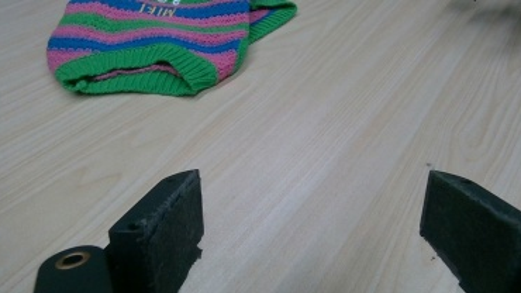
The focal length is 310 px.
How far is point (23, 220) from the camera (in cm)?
16.3
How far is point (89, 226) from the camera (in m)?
0.162
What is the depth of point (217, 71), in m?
0.232
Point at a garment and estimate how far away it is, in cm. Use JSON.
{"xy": [164, 47], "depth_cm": 23.8}
